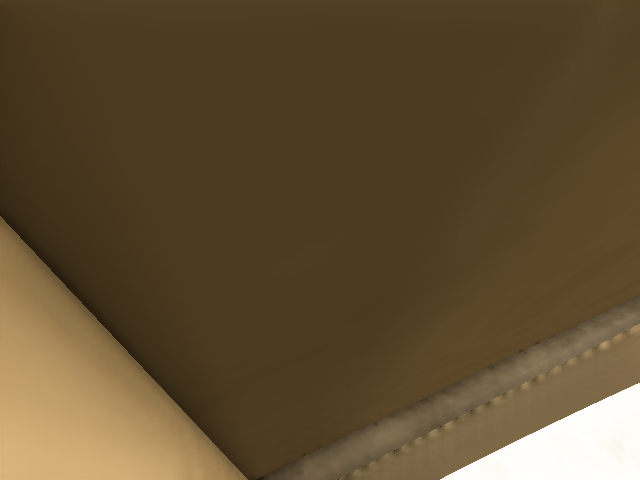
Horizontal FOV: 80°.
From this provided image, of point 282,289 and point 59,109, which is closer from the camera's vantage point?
point 59,109

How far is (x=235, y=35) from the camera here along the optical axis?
9.8 cm

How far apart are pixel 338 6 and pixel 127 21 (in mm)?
53

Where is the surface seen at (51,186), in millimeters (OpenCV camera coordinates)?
(-78, -16, 110)

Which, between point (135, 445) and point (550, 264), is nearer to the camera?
point (135, 445)

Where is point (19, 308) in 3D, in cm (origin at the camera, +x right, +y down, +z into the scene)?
(-8.4, 1.9, 10.6)

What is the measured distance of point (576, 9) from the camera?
0.458 ft

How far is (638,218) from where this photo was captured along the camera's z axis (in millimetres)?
459

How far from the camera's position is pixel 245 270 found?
0.621 feet

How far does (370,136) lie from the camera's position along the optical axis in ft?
0.49

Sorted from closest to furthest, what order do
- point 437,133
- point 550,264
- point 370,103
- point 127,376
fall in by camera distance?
point 370,103 → point 437,133 → point 127,376 → point 550,264

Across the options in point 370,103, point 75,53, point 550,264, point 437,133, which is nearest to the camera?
point 75,53

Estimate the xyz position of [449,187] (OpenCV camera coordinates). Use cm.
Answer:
(7.1, -2.9, 20.7)

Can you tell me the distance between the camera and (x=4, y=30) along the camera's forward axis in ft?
0.26

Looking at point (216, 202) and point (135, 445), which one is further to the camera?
point (135, 445)

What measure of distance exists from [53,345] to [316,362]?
287 mm

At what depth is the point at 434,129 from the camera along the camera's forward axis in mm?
162

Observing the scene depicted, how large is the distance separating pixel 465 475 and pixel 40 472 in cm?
144.0

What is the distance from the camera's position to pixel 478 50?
0.446 feet

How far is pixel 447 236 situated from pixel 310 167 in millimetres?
147

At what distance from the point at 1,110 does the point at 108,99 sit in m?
0.02

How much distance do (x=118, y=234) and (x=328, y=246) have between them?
10.3cm

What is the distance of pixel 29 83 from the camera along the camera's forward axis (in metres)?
0.09
